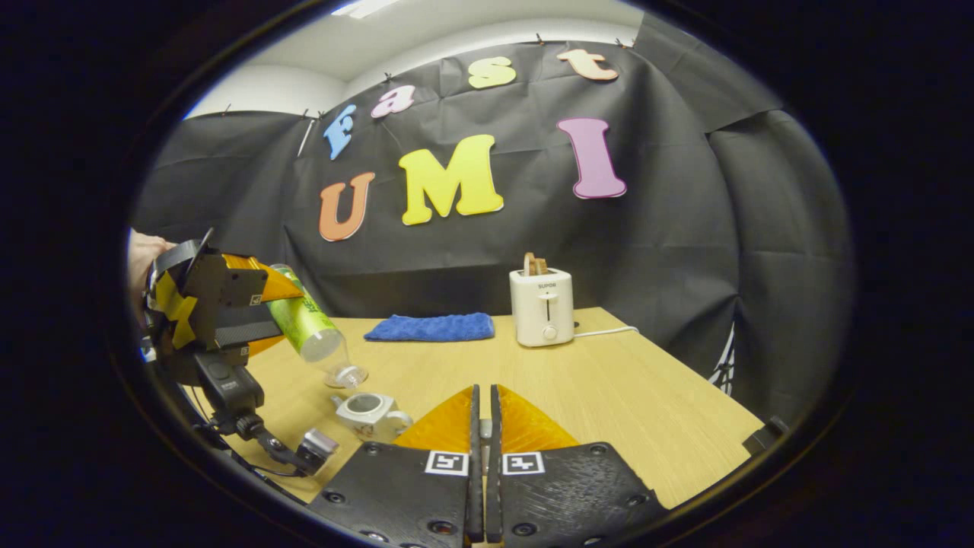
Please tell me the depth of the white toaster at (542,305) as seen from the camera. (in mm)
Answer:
Roughly 474 mm from the viewpoint.
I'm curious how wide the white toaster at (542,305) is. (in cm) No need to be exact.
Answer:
Somewhere near 13 cm.
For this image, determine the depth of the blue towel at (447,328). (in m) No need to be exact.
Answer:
Roughly 0.63 m from the viewpoint.
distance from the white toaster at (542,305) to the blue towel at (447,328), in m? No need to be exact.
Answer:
~0.28 m
